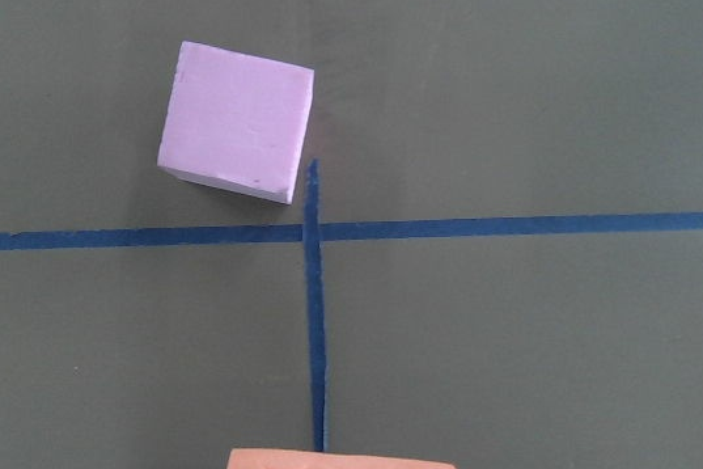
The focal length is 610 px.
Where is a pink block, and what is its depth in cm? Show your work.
Position in the image: (234, 127)
Edge pixels: (169, 108), (302, 136)
Apparent span = sqrt((302 - 169)**2 + (136 - 108)**2) = 136 px
Physical span ~ 6.3 cm
Distance = focal length * physical span / apparent span = 610 * 6.3 / 136 = 28.3 cm
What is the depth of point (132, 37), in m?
0.34
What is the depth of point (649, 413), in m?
0.34
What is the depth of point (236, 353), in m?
0.34
